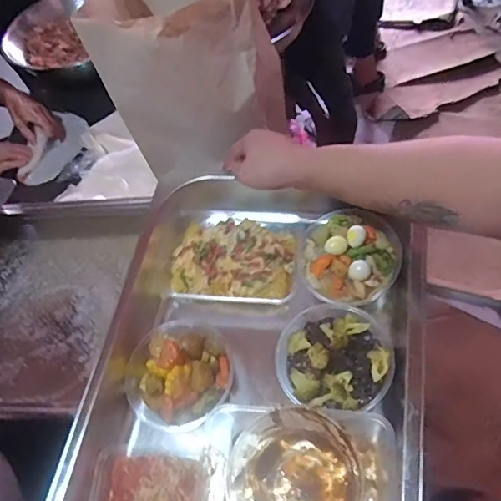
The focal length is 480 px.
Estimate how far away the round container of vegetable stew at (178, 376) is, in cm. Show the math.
Edges: (178, 320), (178, 432)
Real size ≈ 12.4 cm
Size in pixels = 432 − 320 = 112 px
Distance from the camera = focal length × real size / size in pixels = 480 × 12.4 / 112 = 53.1 cm
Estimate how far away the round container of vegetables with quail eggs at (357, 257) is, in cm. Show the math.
Edges: (301, 257), (402, 257)
Real size ≈ 11.4 cm
Size in pixels = 402 − 301 = 101 px
Distance from the camera = focal length × real size / size in pixels = 480 × 11.4 / 101 = 54.2 cm
